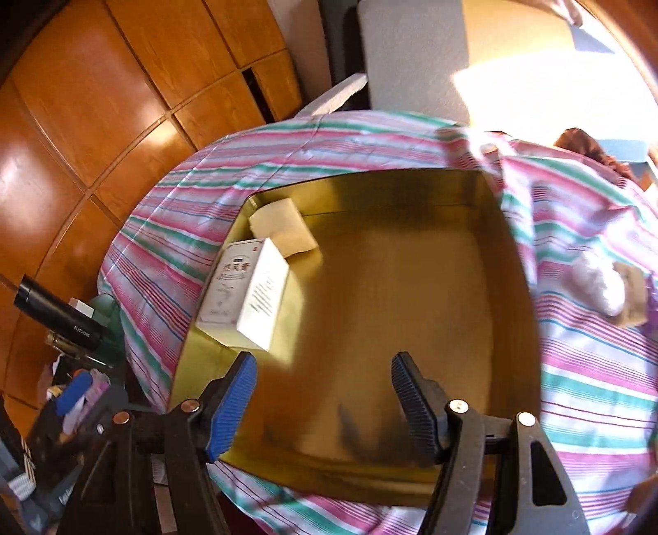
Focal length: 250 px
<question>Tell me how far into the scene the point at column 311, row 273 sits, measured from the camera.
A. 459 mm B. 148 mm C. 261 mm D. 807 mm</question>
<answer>C</answer>
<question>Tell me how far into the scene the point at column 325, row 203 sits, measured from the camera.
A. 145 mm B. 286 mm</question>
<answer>B</answer>
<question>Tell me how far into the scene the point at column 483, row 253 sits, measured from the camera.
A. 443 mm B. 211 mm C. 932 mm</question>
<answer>B</answer>
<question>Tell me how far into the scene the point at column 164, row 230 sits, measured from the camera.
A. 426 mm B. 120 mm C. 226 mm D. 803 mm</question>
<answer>A</answer>
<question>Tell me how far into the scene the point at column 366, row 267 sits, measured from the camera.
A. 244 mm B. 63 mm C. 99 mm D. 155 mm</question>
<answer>A</answer>
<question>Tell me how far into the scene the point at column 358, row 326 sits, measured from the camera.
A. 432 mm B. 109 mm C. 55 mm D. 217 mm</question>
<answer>D</answer>
